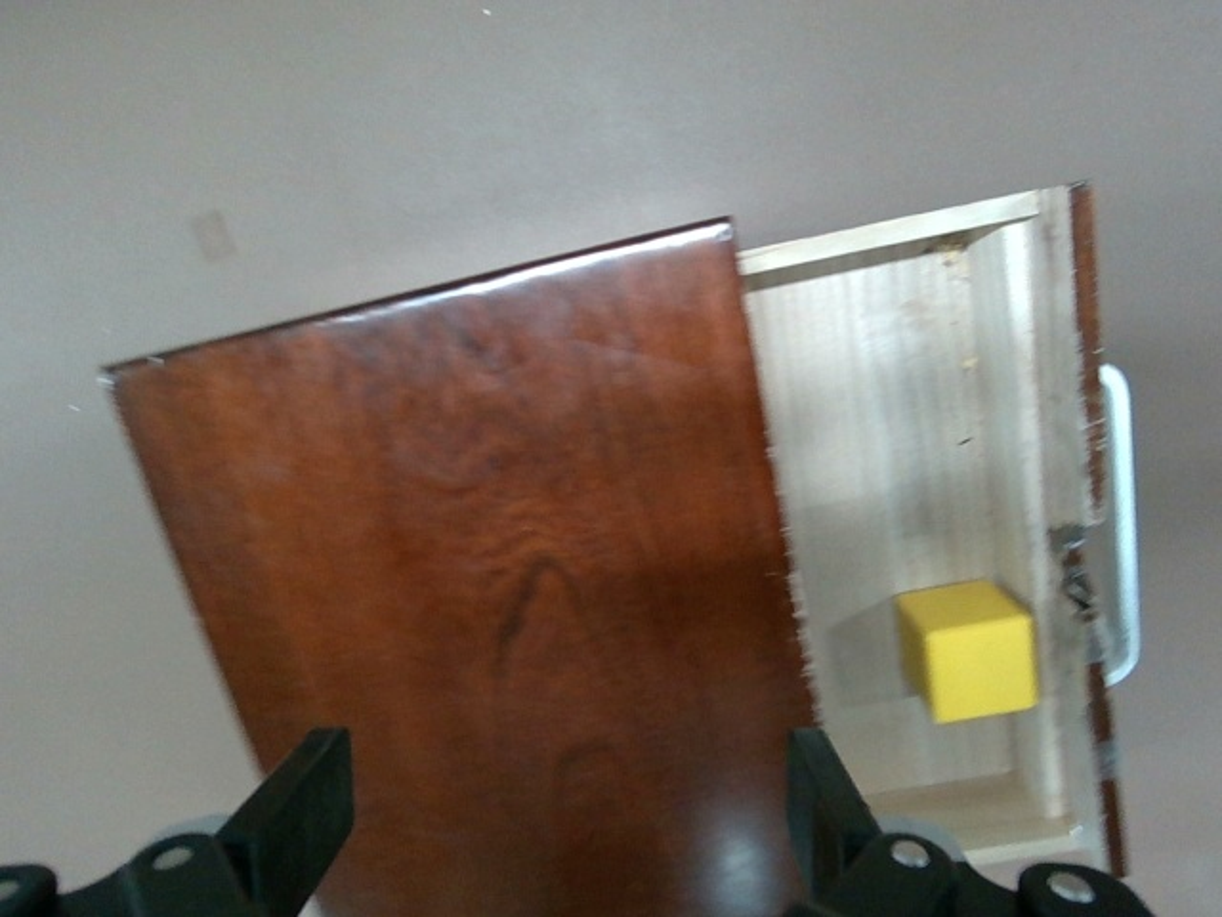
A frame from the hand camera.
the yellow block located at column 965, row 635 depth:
351 millimetres
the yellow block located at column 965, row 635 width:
63 millimetres
